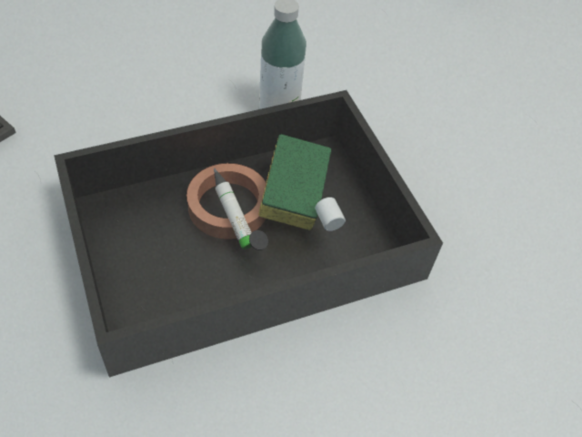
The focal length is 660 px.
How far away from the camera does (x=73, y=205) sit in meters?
0.729

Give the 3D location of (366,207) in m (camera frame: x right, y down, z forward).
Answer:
(0.097, -0.015, 0.849)

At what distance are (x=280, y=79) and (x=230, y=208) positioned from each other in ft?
0.646

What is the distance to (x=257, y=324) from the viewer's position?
721 millimetres

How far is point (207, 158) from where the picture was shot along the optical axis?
33.93 inches

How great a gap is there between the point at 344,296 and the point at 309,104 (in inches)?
10.27

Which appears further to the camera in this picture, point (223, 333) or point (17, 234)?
point (17, 234)

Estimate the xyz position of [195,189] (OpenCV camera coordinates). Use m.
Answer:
(-0.118, -0.035, 0.817)

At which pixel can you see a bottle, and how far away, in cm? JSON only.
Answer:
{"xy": [282, 57], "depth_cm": 83.1}

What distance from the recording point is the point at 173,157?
2.739 ft

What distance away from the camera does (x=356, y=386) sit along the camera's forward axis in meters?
0.704

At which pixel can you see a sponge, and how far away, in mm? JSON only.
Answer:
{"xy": [295, 182], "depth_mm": 790}

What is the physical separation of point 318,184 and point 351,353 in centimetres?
20.4

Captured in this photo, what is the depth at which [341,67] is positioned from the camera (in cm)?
101.6

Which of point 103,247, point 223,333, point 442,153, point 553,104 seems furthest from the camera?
point 553,104

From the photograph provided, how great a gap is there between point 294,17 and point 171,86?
0.809ft

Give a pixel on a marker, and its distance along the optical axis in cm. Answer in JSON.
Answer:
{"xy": [233, 210], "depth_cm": 77.5}

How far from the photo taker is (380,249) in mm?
810

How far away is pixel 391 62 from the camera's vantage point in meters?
1.032
